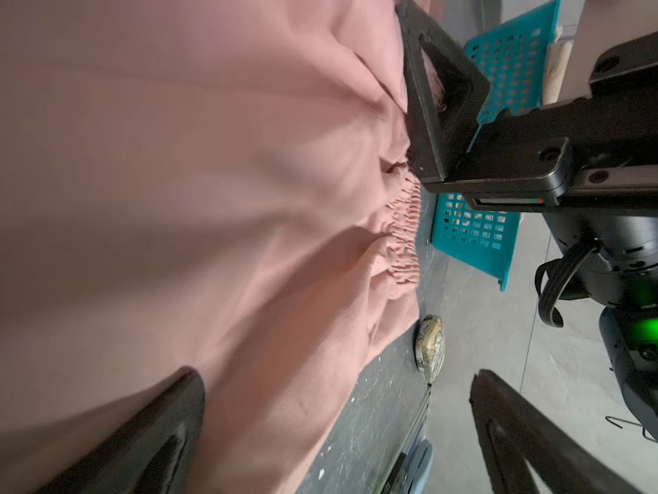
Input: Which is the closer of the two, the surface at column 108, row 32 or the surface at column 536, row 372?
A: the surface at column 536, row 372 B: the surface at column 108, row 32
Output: B
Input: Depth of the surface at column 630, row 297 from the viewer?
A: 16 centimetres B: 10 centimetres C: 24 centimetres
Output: A
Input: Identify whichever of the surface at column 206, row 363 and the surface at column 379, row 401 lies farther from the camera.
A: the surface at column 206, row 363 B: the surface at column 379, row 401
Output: B
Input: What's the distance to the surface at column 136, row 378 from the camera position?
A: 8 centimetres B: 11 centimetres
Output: A
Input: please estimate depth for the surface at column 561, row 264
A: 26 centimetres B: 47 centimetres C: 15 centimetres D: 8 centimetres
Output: C
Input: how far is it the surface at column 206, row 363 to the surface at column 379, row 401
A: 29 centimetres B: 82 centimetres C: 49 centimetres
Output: A
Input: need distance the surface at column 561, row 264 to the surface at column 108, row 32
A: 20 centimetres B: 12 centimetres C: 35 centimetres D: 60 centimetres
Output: A
